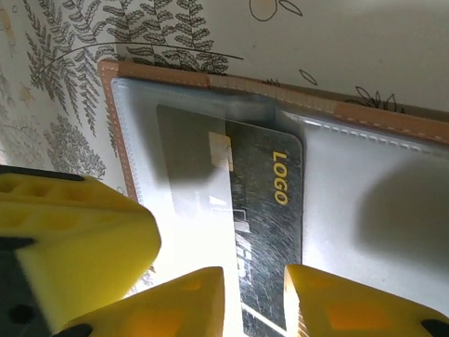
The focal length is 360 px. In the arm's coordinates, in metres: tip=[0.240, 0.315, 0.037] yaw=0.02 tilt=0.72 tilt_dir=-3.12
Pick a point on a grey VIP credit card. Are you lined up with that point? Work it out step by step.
Grey VIP credit card: at (262, 158)
Spot straight below the gripper: (294, 246)
Offset right in the picture ~ -0.010 m
Offset up in the picture ~ 0.026 m
Picture right, in the arm's axes = (cos(yaw), sin(yaw)) = (cos(0.02), sin(0.02)) = (1.000, 0.020)
Picture up, in the arm's axes = (-sin(yaw), cos(yaw)) = (-0.020, 1.000)
Move = offset right * picture right + offset up * picture up = -0.010 * (1.000, 0.020) + 0.026 * (-0.020, 1.000) = (-0.011, 0.026) m
Target = tip + move = (0.240, 0.315) + (-0.011, 0.026) = (0.229, 0.341) m
Distance to move = sqrt((-0.011)**2 + 0.026**2) = 0.028 m
Lined up (within 0.02 m)? 0.028 >= 0.02, so no
